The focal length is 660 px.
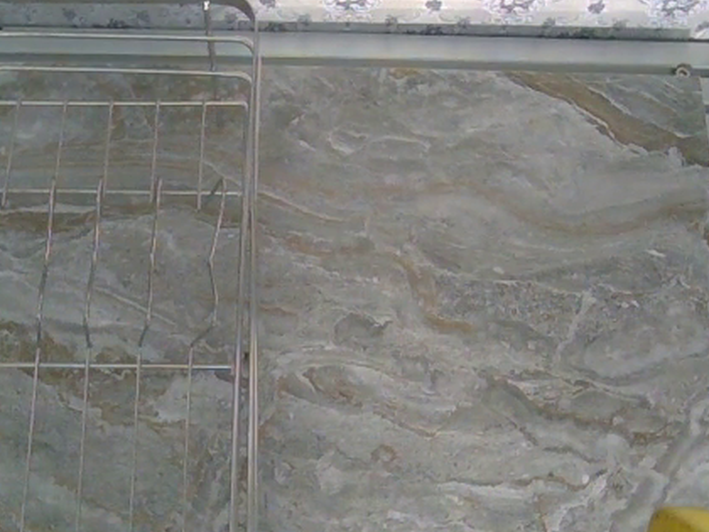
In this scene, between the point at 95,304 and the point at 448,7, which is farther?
the point at 448,7

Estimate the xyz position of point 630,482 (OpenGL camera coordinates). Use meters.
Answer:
(0.169, -0.133, -0.407)

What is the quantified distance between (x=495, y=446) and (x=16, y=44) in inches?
16.59

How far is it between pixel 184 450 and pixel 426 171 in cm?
23.9

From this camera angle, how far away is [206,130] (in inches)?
17.60

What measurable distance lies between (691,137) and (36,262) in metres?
0.453

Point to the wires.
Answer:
(250,311)

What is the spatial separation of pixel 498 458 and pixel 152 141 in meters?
0.304

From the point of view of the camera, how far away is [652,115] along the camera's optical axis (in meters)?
0.480

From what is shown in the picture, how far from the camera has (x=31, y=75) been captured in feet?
1.468

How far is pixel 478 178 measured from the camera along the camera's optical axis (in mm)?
455

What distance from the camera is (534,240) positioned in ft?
1.462

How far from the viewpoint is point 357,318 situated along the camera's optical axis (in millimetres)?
420

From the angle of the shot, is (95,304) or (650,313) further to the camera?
(650,313)

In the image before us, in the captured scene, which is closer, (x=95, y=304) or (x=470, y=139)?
(x=95, y=304)

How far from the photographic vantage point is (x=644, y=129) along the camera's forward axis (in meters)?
0.476

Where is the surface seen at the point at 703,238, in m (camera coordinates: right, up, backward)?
(0.234, 0.018, -0.457)

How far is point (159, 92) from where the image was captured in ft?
1.483
